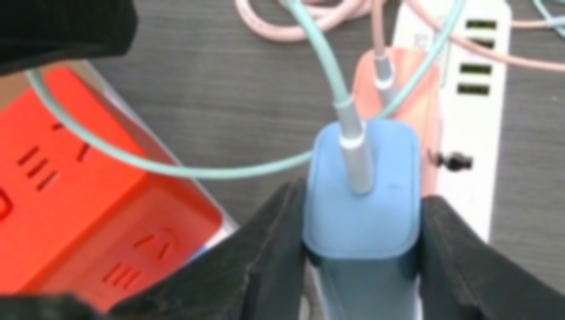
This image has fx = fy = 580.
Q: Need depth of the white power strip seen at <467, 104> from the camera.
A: 22.1 cm.
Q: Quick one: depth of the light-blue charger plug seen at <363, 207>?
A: 13.3 cm.
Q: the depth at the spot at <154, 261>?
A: 21.7 cm.
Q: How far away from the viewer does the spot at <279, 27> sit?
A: 28.9 cm.
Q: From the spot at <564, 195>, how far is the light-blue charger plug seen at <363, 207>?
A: 13.4 cm.
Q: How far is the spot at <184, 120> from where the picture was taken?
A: 29.8 cm.
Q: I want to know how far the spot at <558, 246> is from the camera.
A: 21.9 cm.
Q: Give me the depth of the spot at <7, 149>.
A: 20.3 cm.
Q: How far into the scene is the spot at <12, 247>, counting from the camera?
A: 18.7 cm.
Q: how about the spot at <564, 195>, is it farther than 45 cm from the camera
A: No.
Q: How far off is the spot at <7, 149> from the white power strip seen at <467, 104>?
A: 16.2 cm.
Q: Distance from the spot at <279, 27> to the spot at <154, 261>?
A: 13.1 cm.
